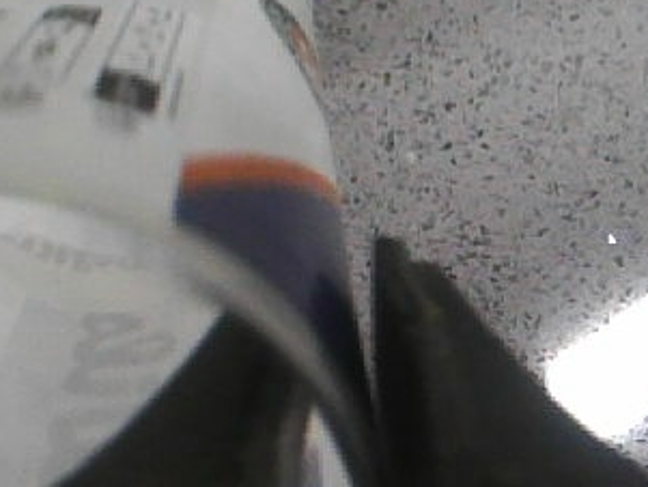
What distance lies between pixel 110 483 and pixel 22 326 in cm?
8.7

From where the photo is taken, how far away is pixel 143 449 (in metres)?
0.083

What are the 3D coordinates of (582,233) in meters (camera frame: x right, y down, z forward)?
(0.069, -0.003, 0.285)

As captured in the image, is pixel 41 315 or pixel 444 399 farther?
pixel 41 315

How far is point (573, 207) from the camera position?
28.6 centimetres

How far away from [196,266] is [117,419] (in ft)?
0.204

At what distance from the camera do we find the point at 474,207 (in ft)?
0.942

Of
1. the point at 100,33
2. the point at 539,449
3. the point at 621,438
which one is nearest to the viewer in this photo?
the point at 539,449

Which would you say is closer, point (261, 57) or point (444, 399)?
point (444, 399)

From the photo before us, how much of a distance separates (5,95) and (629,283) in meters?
0.208

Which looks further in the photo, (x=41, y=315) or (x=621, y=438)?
(x=621, y=438)

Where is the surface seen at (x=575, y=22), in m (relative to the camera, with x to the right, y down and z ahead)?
(0.070, -0.061, 0.287)

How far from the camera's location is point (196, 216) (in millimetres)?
107

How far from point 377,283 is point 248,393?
27 millimetres

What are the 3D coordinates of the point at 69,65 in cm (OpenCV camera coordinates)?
(-2.9, -2.0, 11.9)

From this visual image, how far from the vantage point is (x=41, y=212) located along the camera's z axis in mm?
100

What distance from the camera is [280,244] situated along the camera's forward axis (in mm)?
114

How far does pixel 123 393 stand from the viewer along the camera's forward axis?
16.1 cm

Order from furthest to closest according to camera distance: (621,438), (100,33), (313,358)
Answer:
(621,438) → (100,33) → (313,358)

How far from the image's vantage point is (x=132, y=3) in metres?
0.138

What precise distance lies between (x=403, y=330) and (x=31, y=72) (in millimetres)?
50

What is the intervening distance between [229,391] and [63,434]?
0.070 metres

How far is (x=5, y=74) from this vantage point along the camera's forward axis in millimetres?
116
